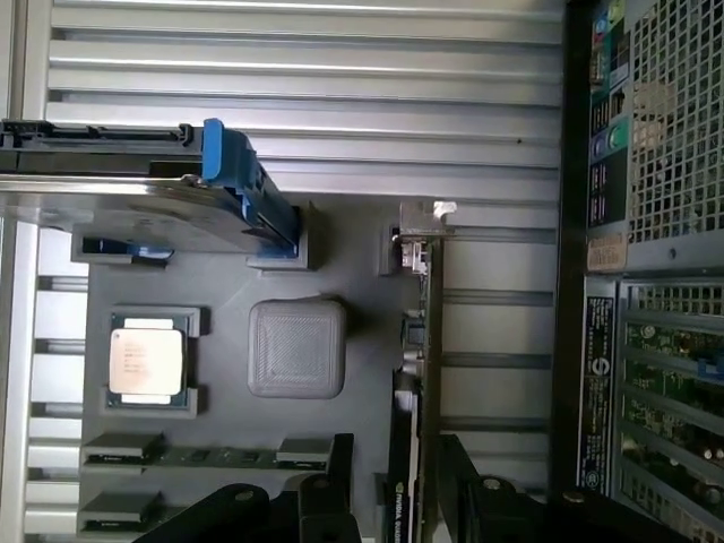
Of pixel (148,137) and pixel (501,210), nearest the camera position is pixel (148,137).
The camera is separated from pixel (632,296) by 9.7 in.
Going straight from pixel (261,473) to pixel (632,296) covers 9.0 in.
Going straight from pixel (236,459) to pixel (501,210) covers 8.5 in.
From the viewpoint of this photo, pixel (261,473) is 9.6 in away.
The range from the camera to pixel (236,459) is 9.9 in.
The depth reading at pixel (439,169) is 11.0 in.
